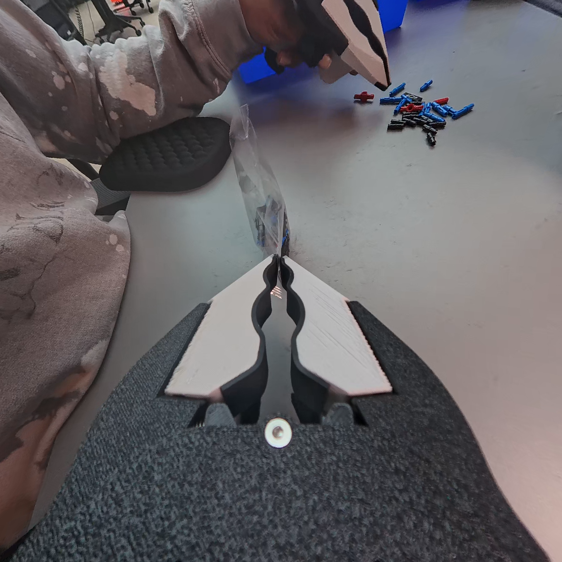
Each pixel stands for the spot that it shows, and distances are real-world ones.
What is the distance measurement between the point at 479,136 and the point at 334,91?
0.644 ft

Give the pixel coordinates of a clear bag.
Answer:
(258, 188)

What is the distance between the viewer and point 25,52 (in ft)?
0.786

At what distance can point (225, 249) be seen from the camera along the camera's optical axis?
0.753ft

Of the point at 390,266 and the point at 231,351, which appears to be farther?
the point at 390,266

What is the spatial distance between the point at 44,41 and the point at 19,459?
402 mm

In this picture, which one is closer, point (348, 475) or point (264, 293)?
point (348, 475)

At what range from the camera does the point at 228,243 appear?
0.762ft

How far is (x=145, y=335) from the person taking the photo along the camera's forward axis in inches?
7.88

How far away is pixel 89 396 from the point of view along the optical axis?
182 mm

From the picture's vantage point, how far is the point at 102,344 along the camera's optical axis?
189 mm

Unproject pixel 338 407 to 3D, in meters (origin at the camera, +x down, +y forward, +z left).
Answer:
(0.032, 0.060, -0.015)

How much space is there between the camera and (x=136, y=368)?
0.070m

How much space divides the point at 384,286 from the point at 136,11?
19.807ft

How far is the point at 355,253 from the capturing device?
7.85 inches

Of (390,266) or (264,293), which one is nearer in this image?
(264,293)

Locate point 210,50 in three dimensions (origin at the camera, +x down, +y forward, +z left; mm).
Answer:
(-269, 276, 82)

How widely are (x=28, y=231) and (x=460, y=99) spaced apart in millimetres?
425
